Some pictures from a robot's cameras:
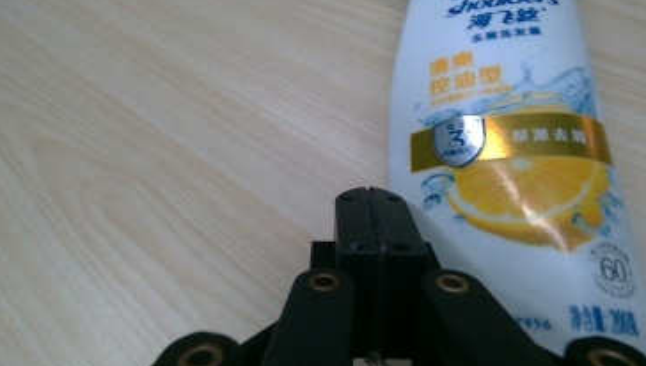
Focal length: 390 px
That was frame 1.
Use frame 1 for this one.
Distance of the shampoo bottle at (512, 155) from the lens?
About 107mm

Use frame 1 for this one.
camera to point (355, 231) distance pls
About 81mm

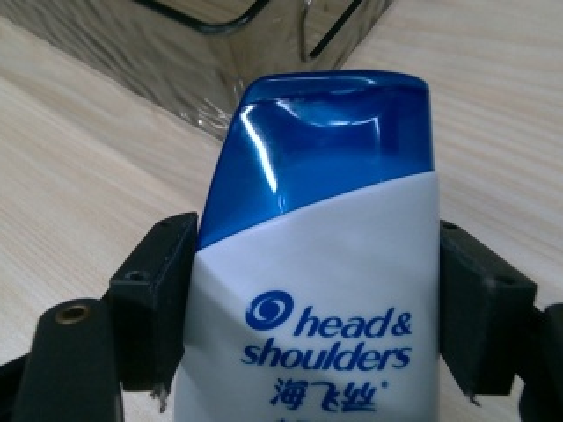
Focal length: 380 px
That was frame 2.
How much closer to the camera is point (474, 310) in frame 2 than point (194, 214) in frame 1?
71mm

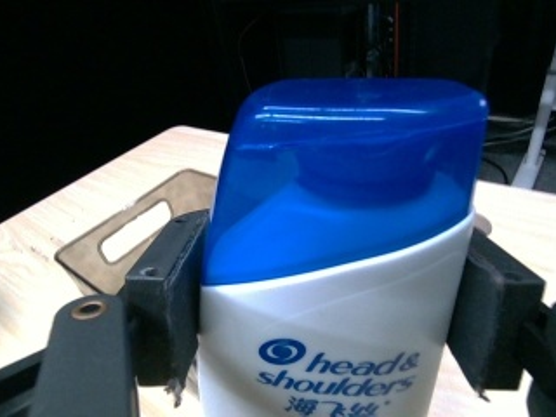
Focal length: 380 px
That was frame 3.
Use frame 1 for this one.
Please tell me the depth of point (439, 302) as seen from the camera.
About 64mm

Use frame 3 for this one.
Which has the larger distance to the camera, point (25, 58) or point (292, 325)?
Point (25, 58)

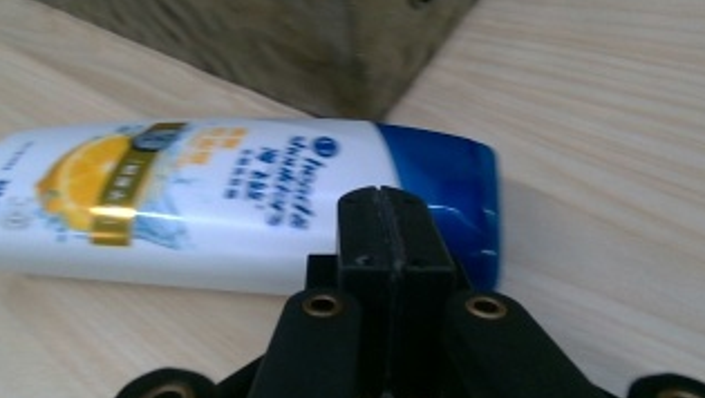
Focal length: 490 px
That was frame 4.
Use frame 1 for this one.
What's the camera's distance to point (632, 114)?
About 134mm

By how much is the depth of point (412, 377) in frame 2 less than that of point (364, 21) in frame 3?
1576mm

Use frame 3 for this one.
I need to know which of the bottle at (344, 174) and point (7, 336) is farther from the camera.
Point (7, 336)

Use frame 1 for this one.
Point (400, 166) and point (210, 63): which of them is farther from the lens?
Point (210, 63)

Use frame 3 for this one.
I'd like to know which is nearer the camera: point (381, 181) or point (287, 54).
Point (381, 181)

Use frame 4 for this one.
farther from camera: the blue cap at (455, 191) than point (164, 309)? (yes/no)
No

